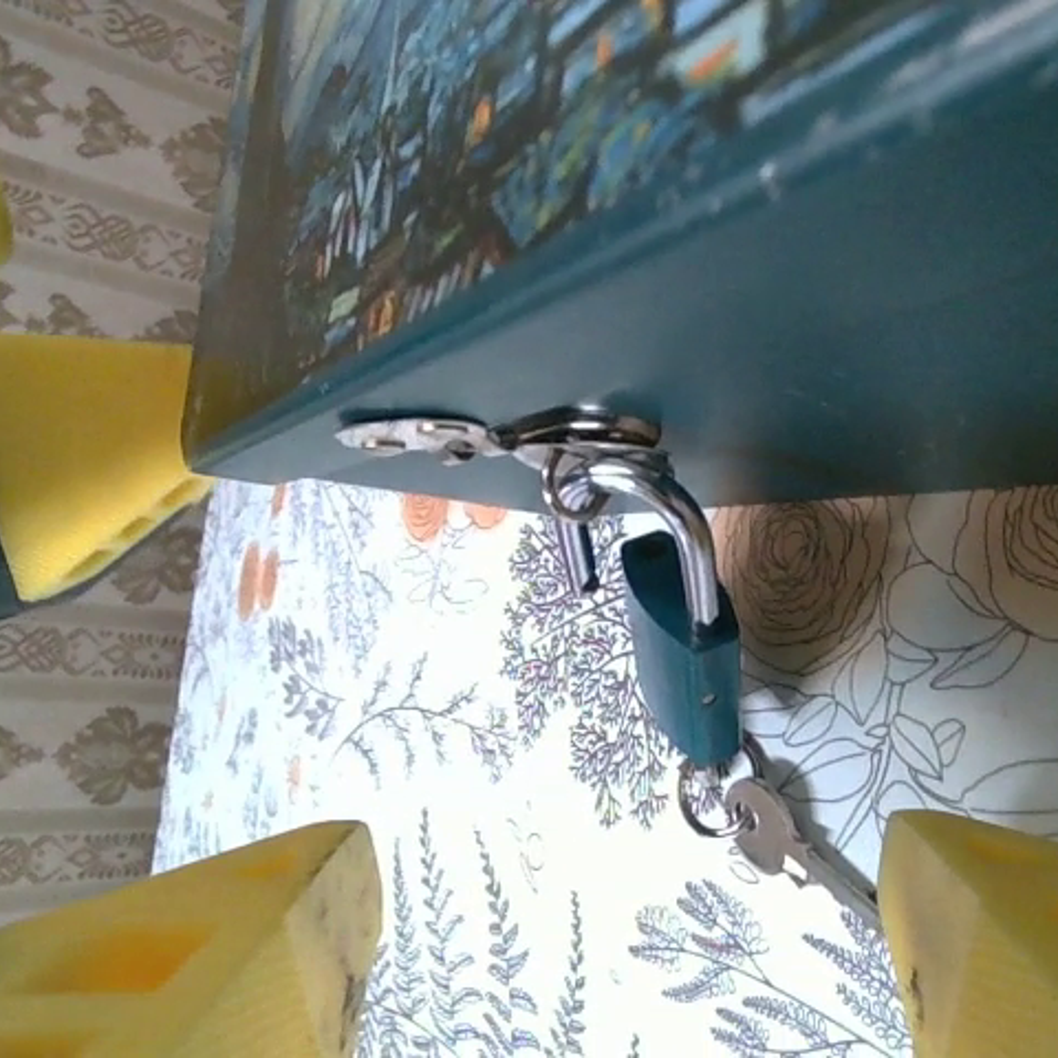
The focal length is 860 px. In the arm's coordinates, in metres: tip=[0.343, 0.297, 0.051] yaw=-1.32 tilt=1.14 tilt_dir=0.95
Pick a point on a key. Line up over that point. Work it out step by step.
Key: at (770, 843)
Where the gripper would land: (857, 845)
Error right in the picture ≈ -0.014 m
Error up in the picture ≈ 0.001 m
Picture right, in the arm's axes = (cos(yaw), sin(yaw)) = (cos(-1.32), sin(-1.32)) = (0.248, -0.969)
Picture up, in the arm's axes = (-sin(yaw), cos(yaw)) = (0.969, 0.248)
Move = error right × picture right + error up × picture up = -0.014 × (0.248, -0.969) + 0.001 × (0.969, 0.248) = (-0.003, 0.014) m
Goal = tip + move = (0.343, 0.297) + (-0.003, 0.014) = (0.340, 0.311) m
Length of the move = √((-0.003)² + 0.014²) = 0.014 m
Lined up before the move (within 0.02 m)? 0.014 < 0.02, so yes
